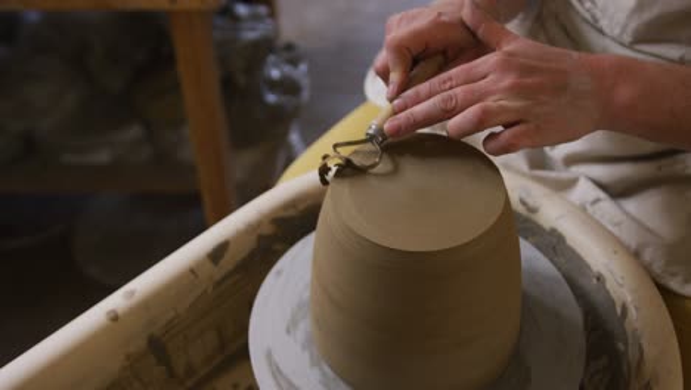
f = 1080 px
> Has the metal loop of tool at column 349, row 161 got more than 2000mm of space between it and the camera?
no
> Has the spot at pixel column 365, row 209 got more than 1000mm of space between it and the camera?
no
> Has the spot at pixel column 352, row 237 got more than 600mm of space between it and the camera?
yes
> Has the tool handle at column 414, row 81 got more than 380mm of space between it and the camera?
yes
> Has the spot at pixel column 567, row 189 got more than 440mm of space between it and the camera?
yes
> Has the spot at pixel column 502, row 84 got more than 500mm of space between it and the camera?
yes
